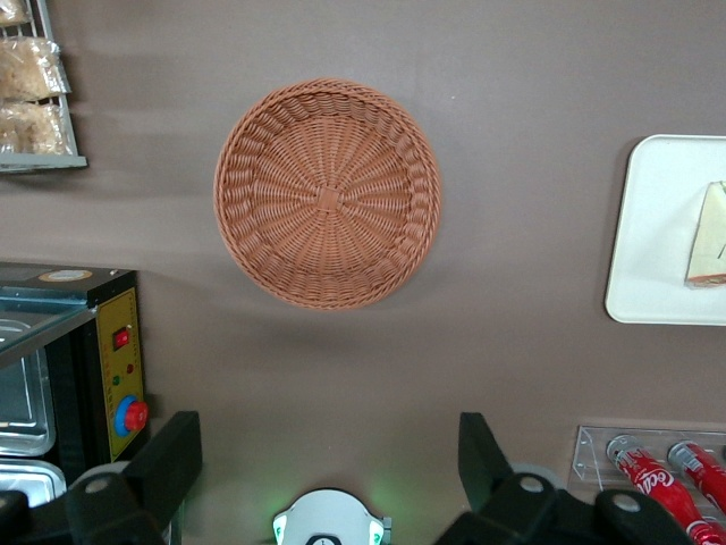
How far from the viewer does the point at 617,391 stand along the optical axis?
2.242 feet

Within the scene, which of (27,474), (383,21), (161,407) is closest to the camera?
(383,21)

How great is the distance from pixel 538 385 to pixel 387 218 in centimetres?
35.3

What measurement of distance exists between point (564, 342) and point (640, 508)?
0.623 metres

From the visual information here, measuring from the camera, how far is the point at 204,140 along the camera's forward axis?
60.2 centimetres

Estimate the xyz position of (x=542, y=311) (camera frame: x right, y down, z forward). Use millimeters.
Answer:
(263, 49, 654)

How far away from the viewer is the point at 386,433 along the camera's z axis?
71.1 cm

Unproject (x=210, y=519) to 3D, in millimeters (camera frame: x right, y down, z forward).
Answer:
(-271, 419, 761)

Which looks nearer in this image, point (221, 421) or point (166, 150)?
point (166, 150)

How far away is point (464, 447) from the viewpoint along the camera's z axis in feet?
0.453

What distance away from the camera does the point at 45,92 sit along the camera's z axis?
54.9cm

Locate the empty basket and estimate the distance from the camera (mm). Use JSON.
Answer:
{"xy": [328, 193], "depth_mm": 605}

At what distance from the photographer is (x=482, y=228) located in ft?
2.050

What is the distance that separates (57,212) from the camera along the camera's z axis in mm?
631

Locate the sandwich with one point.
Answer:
(709, 233)

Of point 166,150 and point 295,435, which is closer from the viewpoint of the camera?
point 166,150

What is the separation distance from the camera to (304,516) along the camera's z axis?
2.269 feet

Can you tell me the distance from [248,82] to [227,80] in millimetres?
29

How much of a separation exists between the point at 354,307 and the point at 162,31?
0.439 m
